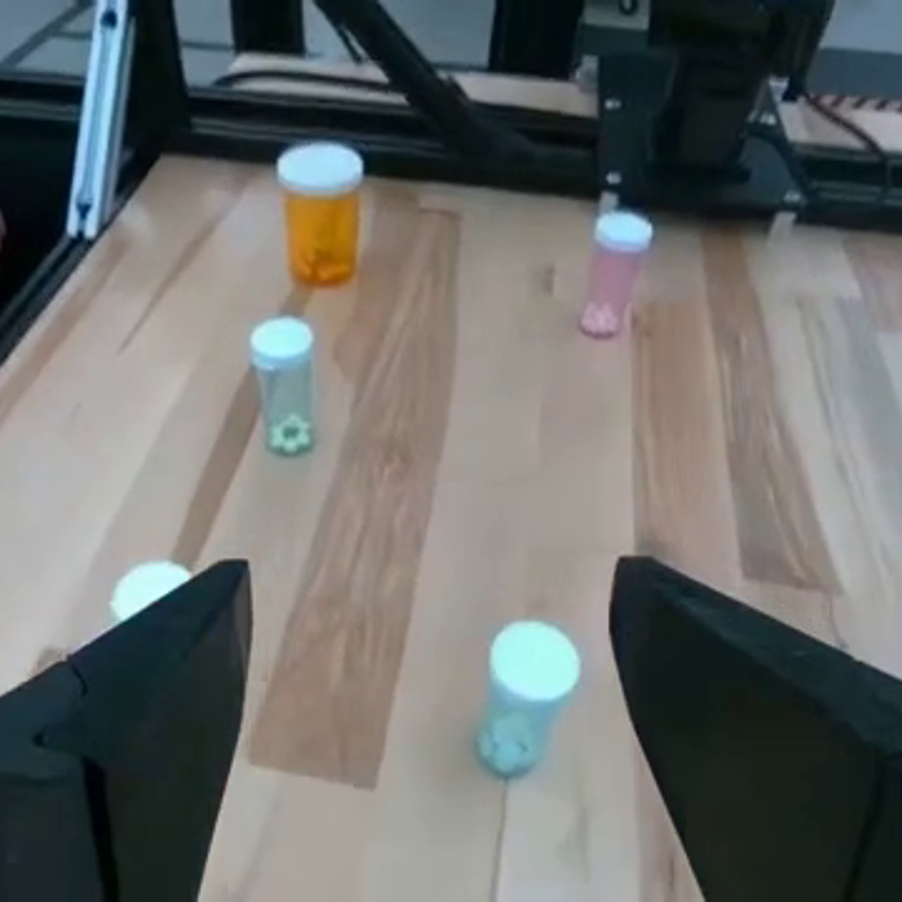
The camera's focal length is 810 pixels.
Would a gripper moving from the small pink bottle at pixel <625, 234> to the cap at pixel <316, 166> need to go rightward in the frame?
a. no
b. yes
a.
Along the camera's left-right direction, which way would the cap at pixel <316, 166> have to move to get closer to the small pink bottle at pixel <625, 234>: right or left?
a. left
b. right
b.
